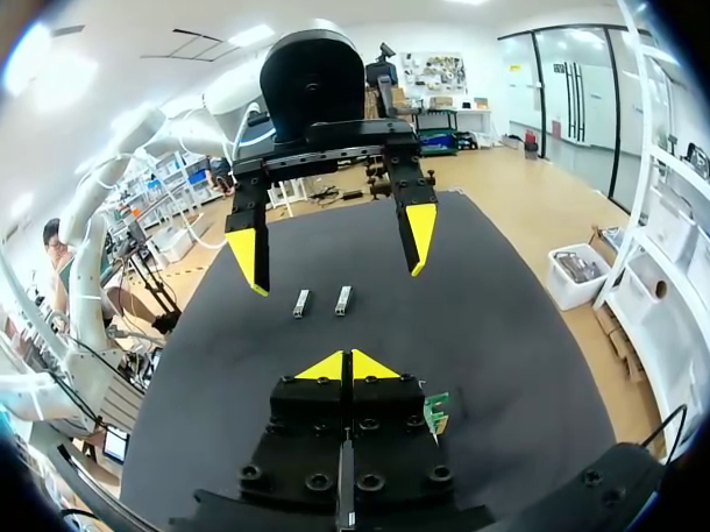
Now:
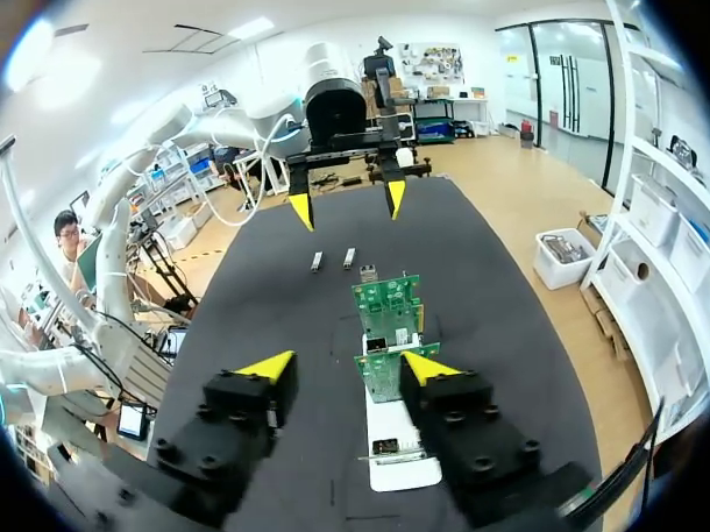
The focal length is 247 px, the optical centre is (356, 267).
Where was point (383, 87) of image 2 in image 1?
[385, 96]
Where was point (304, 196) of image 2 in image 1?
[249, 232]
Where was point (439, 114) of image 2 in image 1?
[442, 125]
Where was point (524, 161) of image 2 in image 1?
[528, 172]
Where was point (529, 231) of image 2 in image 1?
[540, 247]
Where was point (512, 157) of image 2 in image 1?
[516, 169]
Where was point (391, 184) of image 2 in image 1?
[411, 209]
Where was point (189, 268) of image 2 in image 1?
[180, 284]
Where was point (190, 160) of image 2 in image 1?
[188, 169]
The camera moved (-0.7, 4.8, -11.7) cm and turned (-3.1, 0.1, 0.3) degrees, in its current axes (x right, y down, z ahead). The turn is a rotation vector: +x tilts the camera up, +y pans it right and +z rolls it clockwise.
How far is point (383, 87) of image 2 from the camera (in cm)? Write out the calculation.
Match in image 1: (385, 96)
Lens distortion: too large to triangulate
Estimated depth ≈ 168.4 cm
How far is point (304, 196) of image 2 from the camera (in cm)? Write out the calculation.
Match in image 1: (249, 232)
Lens distortion: too large to triangulate
Estimated depth ≈ 25.2 cm
